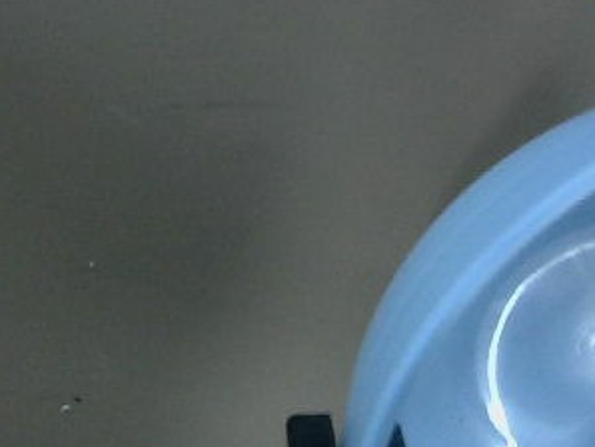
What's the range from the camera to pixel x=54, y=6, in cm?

20.9 cm

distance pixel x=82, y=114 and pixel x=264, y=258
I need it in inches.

2.3 in

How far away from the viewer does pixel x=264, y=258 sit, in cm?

23.3 cm

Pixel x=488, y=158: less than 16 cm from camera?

No

